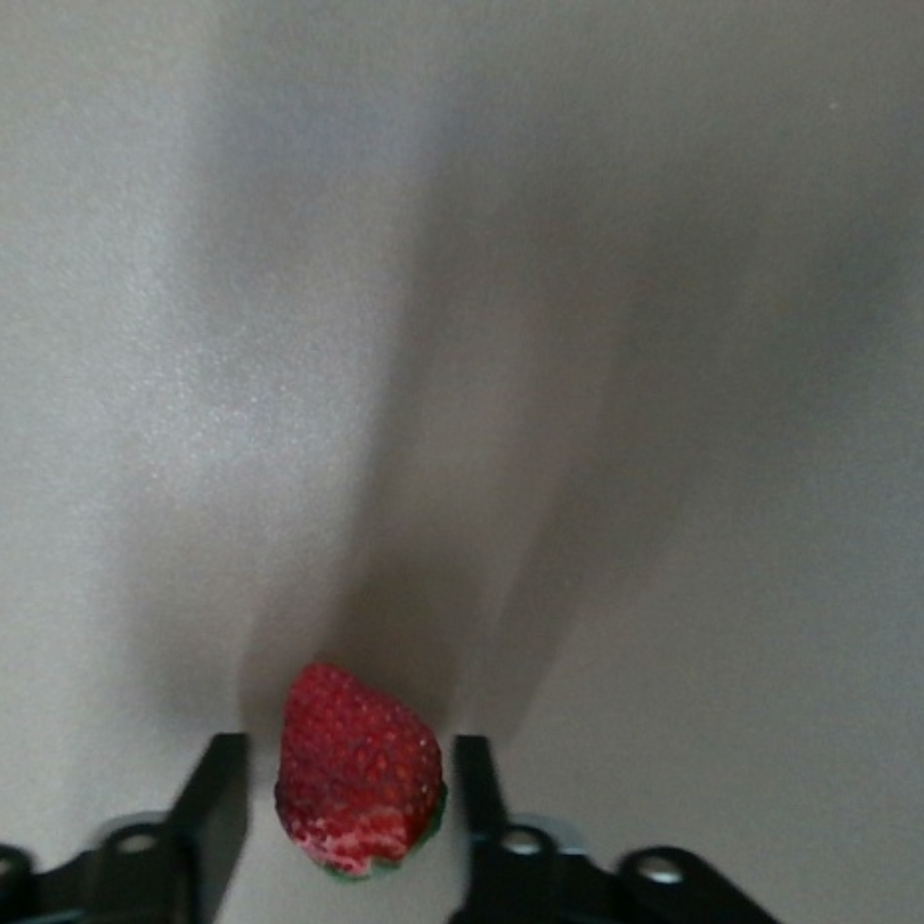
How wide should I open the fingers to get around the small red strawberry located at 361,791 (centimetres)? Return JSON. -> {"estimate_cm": 3}
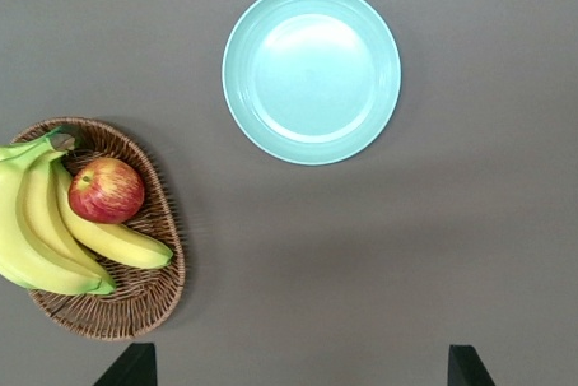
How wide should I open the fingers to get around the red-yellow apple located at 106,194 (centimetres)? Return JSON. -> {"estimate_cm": 7}
